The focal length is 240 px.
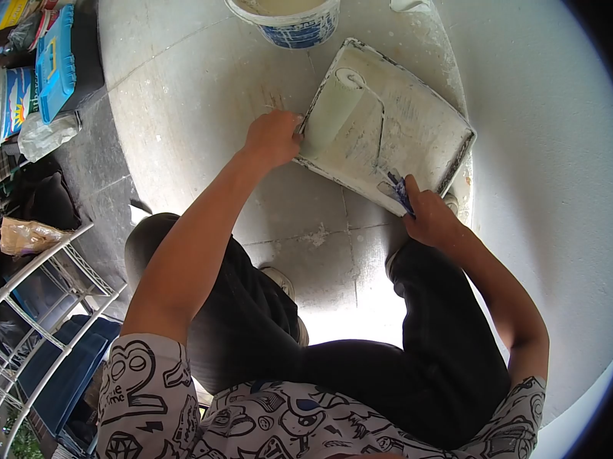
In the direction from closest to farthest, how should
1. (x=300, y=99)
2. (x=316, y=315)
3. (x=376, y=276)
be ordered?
(x=300, y=99) < (x=376, y=276) < (x=316, y=315)

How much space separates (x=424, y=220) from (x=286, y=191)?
0.335 metres

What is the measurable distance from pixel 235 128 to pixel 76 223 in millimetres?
918

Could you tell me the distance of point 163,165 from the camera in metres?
0.556

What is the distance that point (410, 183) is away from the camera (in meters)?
0.366

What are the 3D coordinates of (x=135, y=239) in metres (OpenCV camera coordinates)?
(-0.237, 0.014, 0.265)

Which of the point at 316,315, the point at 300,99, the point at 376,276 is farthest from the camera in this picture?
the point at 316,315

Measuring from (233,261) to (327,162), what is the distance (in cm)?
30.5

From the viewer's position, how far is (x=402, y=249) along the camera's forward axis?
0.538 metres

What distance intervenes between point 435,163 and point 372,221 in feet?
0.711

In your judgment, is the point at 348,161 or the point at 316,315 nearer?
the point at 348,161

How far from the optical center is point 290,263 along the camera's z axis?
2.166 feet

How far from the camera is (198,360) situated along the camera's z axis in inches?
11.64

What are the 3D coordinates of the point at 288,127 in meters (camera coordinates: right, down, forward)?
(-0.024, -0.156, 0.337)

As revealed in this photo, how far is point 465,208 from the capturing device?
1.755ft

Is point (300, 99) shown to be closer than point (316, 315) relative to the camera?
Yes

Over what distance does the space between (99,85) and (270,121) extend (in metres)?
0.659

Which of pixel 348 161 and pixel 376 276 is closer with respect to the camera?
pixel 348 161

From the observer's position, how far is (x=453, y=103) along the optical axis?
42.2 cm

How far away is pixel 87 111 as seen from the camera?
475mm

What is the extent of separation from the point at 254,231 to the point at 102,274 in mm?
935

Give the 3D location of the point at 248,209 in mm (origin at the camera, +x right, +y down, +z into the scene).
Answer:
(-149, -52, 595)

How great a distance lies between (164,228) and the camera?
28.1cm
